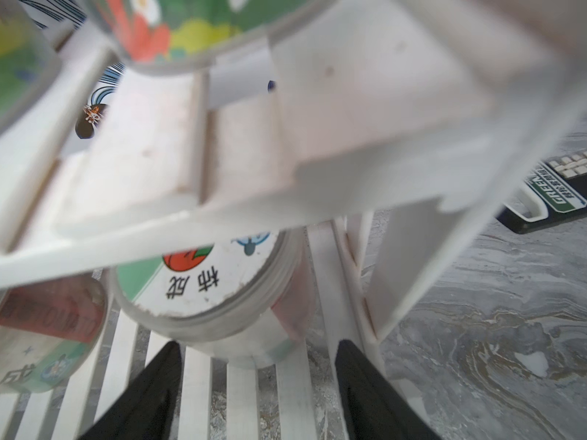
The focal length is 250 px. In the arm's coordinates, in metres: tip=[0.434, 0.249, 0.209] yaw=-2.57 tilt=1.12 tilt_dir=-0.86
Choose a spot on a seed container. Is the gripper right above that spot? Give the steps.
Seed container: at (210, 290)
Where the gripper would land: (289, 374)
Offset right in the picture ≈ -0.006 m
Offset up in the picture ≈ 0.011 m
Picture right, in the arm's axes = (cos(yaw), sin(yaw)) = (cos(-2.57), sin(-2.57)) = (-0.841, -0.541)
Picture up, in the arm's axes = (-sin(yaw), cos(yaw)) = (0.541, -0.841)
Move = offset right × picture right + offset up × picture up = -0.006 × (-0.841, -0.541) + 0.011 × (0.541, -0.841) = (0.011, -0.006) m
Target = tip + move = (0.434, 0.249) + (0.011, -0.006) = (0.445, 0.243) m
Length of the move = √(0.011² + (-0.006)²) = 0.013 m
Lined up (within 0.02 m)? 0.013 < 0.02, so yes
